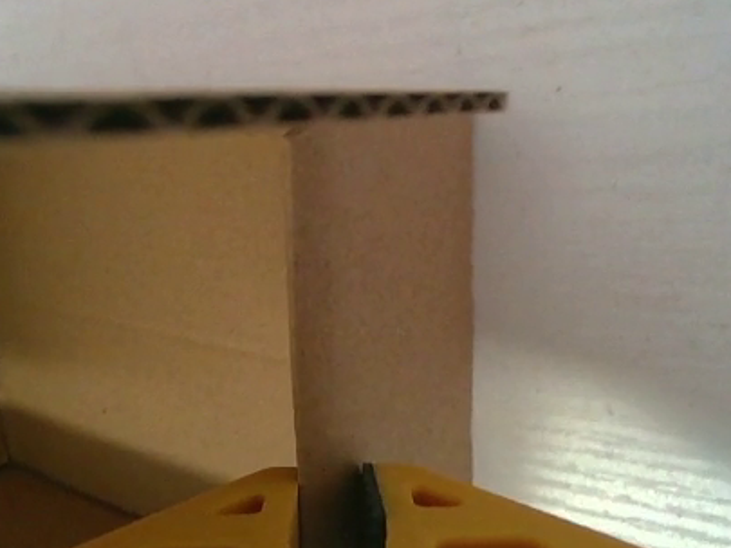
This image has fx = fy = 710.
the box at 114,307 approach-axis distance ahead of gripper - 6.4 cm
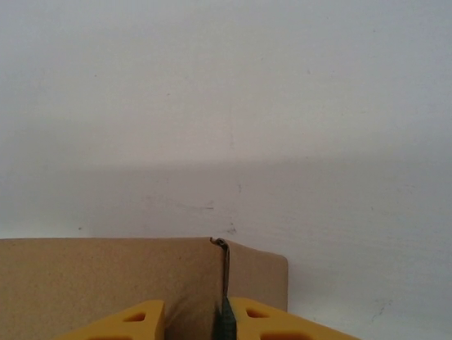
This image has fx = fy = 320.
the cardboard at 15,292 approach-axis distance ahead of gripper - 3.0 cm
